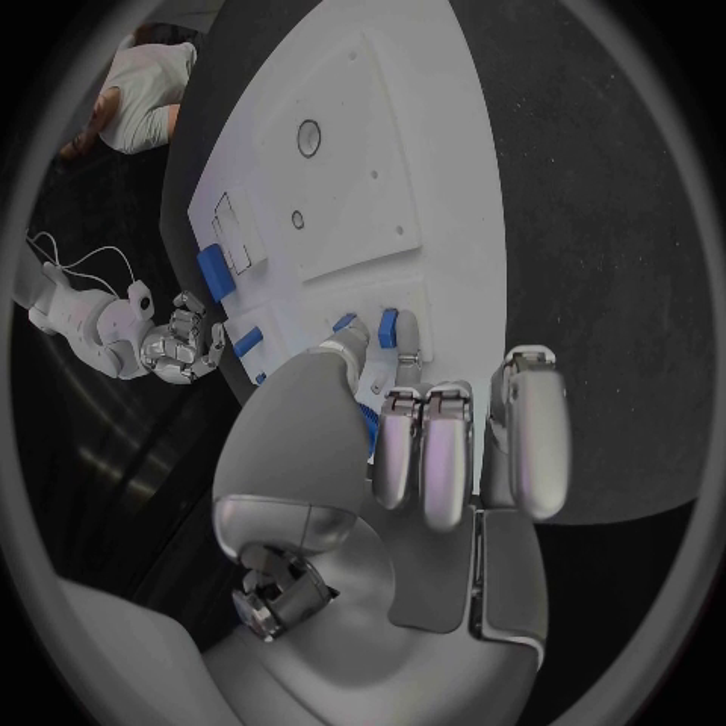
Question: camera to pixel <522, 189> distance pls
Measure in centimetres. A rough figure will do. Leave out the unit.
Answer: 7

Question: Which has more distance from the camera: pixel <298, 330> or pixel <331, 186>?
Answer: pixel <298, 330>

Question: What's the front-to-back distance from pixel <505, 207> to pixel <468, 333>, relative to the camera in centimetres? A rough figure will do. Leave out the unit.
Answer: 5

